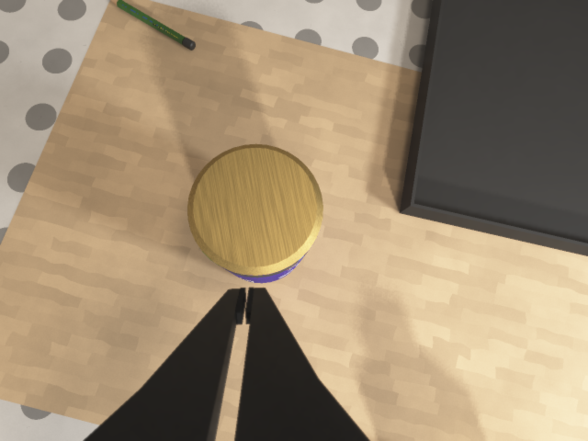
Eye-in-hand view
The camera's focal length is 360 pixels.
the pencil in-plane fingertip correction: Left: 99 millimetres, then up: 136 millimetres
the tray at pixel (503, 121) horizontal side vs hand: Right
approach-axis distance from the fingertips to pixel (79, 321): 155 millimetres
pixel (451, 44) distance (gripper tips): 349 millimetres
